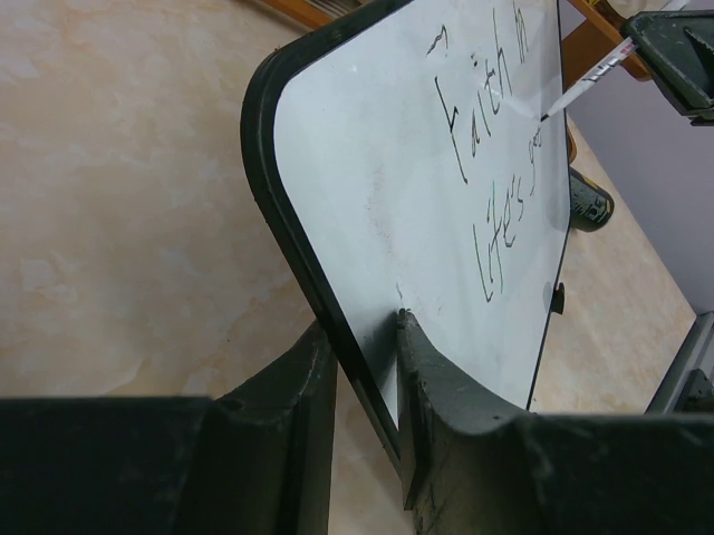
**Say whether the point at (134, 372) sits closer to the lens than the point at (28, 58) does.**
Yes

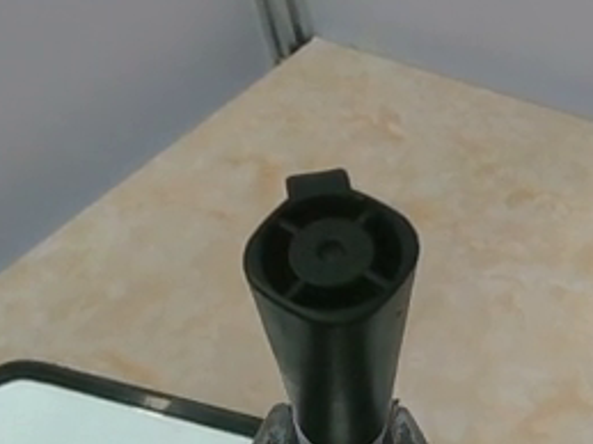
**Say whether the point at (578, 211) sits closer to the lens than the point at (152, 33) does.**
Yes

